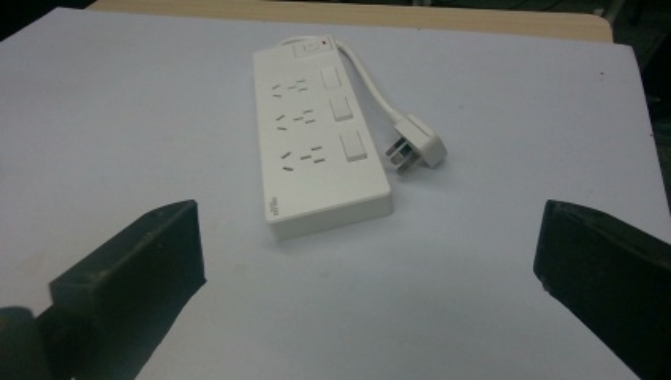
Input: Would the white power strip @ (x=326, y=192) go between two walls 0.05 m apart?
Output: no
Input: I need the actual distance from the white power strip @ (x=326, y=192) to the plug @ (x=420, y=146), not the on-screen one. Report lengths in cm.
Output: approx 7.2 cm
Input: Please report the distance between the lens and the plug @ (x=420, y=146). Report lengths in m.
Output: Approximately 0.236 m.
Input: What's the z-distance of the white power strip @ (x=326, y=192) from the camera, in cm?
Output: Roughly 23.2 cm.
